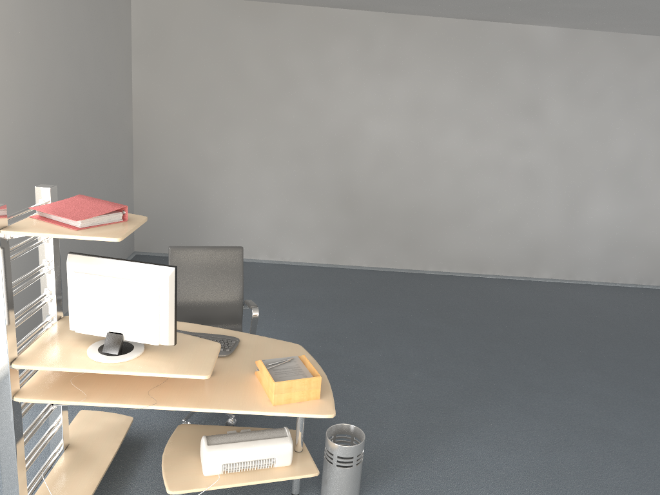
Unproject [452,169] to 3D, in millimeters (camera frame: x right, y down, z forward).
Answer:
(1469, -937, 6840)

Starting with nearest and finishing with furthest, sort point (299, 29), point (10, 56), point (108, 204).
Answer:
point (108, 204), point (10, 56), point (299, 29)

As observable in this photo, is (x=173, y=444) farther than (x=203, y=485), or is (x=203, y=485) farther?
(x=173, y=444)

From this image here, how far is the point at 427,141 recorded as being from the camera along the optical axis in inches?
266

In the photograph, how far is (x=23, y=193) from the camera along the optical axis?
4.17 meters

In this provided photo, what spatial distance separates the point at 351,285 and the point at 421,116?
2.13 metres

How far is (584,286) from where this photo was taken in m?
7.13

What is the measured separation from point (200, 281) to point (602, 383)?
3294 millimetres

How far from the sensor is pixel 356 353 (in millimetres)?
4800

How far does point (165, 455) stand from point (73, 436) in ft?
2.28

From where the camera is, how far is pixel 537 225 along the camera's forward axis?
705 cm

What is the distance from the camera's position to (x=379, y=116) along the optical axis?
262 inches

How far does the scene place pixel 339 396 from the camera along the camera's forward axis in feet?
13.5

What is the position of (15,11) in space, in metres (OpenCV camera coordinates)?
(-2.14, -1.61, 3.89)

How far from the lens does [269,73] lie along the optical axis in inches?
256

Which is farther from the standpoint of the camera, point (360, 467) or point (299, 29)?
point (299, 29)

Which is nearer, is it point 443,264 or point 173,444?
point 173,444

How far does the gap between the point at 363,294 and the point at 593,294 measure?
285 centimetres

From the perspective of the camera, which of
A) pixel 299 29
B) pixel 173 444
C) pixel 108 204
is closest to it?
pixel 108 204

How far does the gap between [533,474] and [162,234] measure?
5.05m

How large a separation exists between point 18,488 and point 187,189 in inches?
182

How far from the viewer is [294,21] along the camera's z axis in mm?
6355

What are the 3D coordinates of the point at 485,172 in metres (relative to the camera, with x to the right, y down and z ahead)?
(1.87, -0.90, 6.86)
